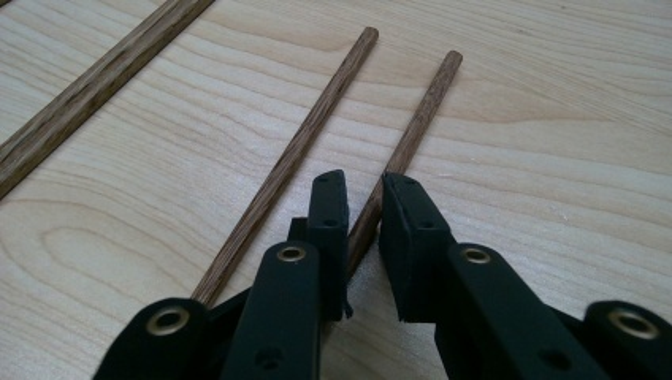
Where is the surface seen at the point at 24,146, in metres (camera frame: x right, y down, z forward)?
(-0.107, -0.015, 0.118)

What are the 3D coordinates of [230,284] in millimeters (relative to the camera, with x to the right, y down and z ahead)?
(-31, 28, 103)

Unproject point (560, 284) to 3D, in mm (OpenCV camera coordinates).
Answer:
(69, 29, 106)

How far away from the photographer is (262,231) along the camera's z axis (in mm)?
111

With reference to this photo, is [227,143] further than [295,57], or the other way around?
[295,57]

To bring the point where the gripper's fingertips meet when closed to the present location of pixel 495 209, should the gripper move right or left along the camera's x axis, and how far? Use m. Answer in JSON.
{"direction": "right", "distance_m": 0.046}

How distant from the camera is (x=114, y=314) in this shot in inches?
3.83

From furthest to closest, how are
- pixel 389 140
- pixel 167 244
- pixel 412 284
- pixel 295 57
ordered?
pixel 295 57
pixel 389 140
pixel 167 244
pixel 412 284

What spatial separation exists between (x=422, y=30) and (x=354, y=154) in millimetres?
80

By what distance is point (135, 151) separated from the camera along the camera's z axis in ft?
0.408

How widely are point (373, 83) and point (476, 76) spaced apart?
0.046 m

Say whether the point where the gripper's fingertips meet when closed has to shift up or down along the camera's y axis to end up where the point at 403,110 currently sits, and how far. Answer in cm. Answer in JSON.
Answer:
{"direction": "up", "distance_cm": 3.8}

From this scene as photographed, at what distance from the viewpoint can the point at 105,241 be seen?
0.108 meters

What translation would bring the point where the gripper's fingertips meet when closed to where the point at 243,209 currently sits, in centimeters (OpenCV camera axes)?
(-3.9, 0.0, 0.2)

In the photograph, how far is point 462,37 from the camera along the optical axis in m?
0.161

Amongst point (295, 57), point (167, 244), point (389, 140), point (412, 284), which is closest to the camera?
point (412, 284)

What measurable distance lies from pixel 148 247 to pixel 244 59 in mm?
88

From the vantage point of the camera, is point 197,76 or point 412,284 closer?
point 412,284

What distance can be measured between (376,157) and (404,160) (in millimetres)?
10

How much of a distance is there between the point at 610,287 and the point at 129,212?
155 millimetres

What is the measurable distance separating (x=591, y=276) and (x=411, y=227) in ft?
0.246

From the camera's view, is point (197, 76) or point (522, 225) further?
point (197, 76)

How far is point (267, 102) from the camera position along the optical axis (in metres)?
0.138

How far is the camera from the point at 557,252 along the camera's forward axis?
4.36 inches

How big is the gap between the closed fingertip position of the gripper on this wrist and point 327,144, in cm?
3.1

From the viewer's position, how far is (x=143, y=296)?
0.100 m

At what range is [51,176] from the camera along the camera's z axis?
0.388ft
